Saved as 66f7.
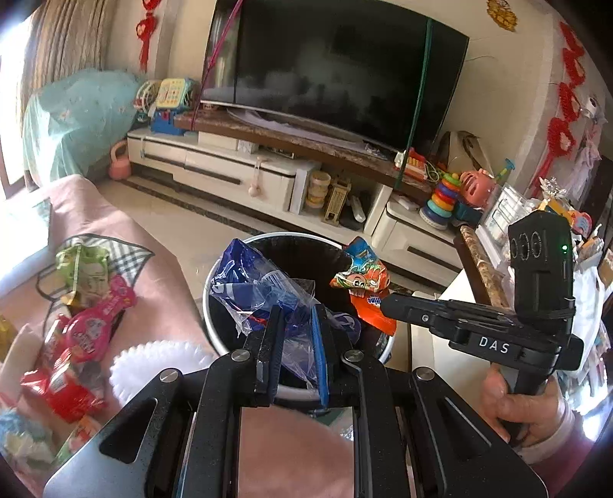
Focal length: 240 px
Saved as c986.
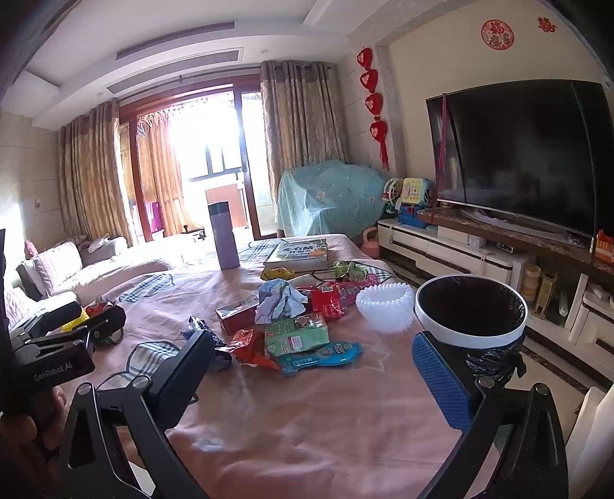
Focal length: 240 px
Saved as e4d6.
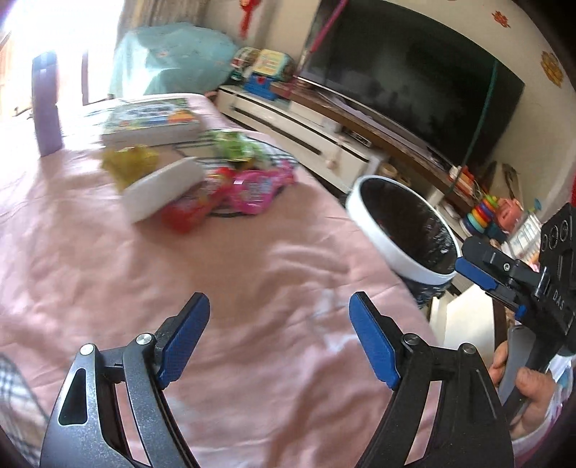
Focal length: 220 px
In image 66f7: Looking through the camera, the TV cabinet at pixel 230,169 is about 102.5cm away.
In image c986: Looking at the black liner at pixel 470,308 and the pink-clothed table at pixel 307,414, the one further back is the black liner.
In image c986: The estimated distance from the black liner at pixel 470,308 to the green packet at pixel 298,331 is 34.8cm.
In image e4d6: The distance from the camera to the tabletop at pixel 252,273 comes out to 18.6cm.
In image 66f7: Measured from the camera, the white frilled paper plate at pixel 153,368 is 12.0cm away.
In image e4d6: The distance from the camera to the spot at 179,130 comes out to 28.5cm.
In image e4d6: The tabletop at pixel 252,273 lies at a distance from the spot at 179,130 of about 25.0cm.
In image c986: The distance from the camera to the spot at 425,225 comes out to 143.9cm.
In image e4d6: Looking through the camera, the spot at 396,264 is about 22.0cm away.
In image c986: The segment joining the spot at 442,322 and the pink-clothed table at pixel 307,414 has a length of 33.4cm.
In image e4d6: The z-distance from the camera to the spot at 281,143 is 122.7cm.
